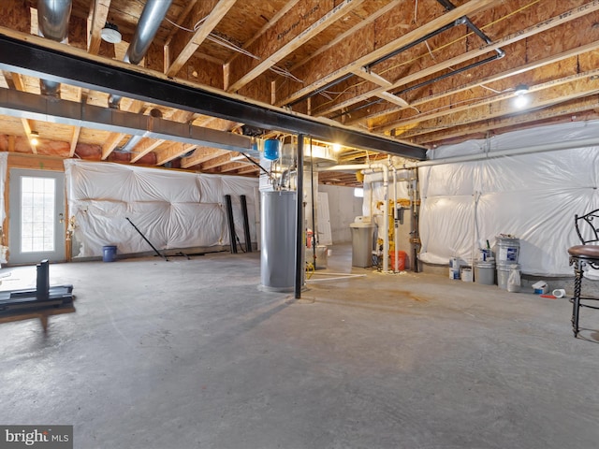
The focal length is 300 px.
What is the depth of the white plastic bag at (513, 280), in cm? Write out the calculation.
Endpoints: (514, 269), (513, 292)
Physical span ≈ 33.1 cm
Apparent span = sqrt((514 - 513)^2 + (292 - 269)^2) = 23 px
Depth = focal length * physical span / apparent span = 300 * 33.1 / 23 = 431.7 cm
